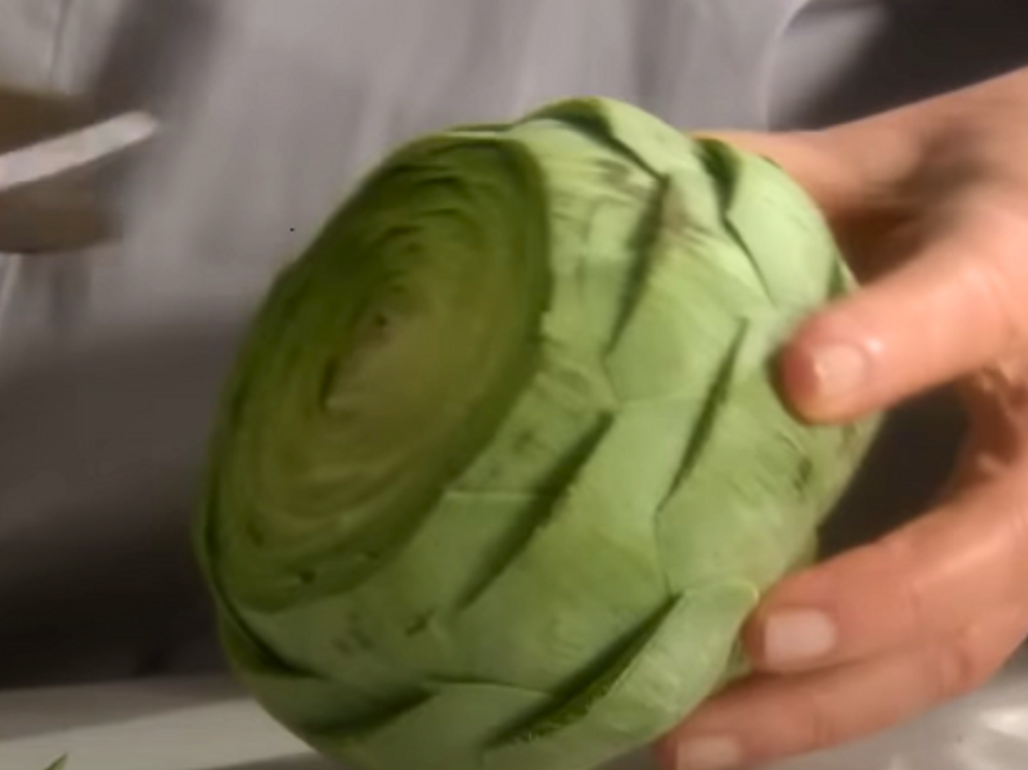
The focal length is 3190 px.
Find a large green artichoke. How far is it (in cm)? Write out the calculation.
Location: (520, 448)
Edge pixels: (326, 751), (718, 145)
Span in pixels = √((718 - 326)² + (751 - 145)²) = 722 px
Physical span ≈ 10.7 cm
Depth = focal length × physical span / span in pixels = 3190 × 10.7 / 722 = 47.3 cm
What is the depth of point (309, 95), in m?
0.651
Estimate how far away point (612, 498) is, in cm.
45.9
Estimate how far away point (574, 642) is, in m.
0.461
